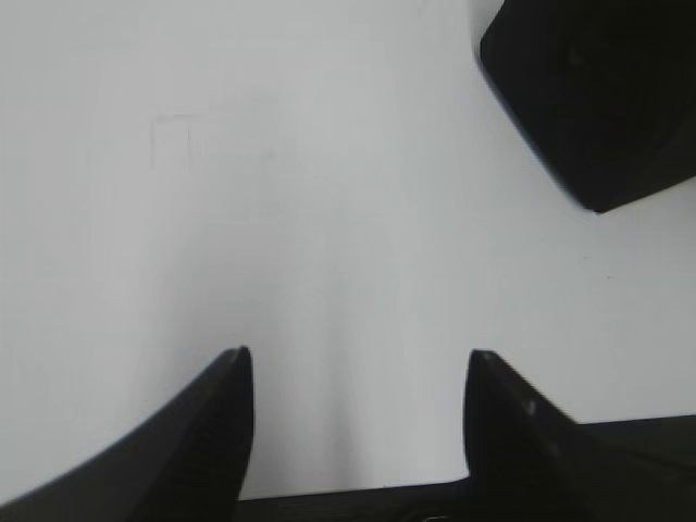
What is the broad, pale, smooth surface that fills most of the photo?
A white tabletop or board
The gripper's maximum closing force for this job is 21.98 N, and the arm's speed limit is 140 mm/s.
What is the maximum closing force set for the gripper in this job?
21.98 N
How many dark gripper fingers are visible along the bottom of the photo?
Two
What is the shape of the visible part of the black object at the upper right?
It is a blocky, angular shape with straight edges and slightly rounded corners.
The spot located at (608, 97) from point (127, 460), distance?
285 mm
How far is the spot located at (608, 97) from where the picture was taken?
281 mm
